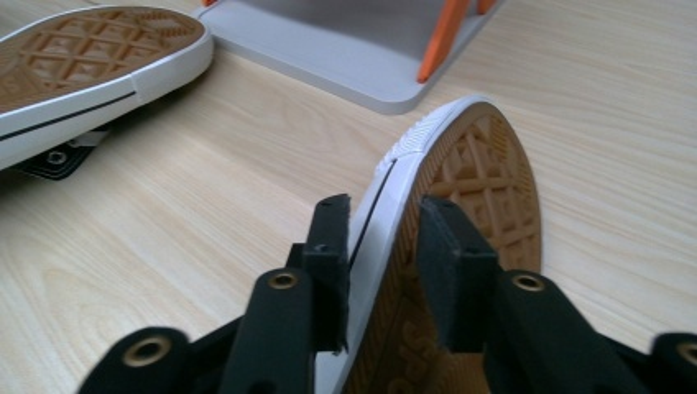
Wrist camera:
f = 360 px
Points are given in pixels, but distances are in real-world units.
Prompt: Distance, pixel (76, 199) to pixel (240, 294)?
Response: ~14.0 cm

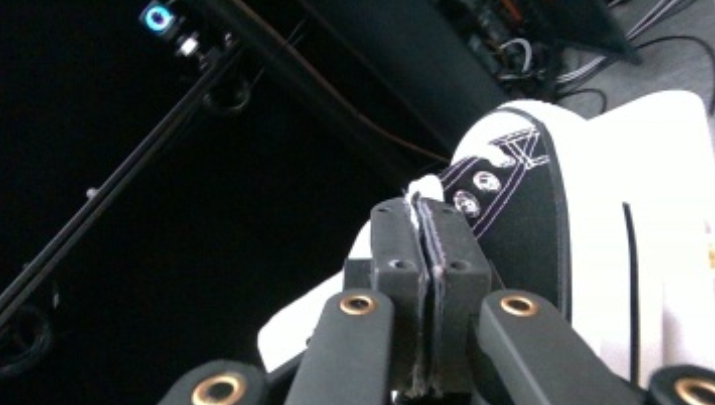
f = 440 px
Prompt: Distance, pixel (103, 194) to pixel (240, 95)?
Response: ~46.8 cm

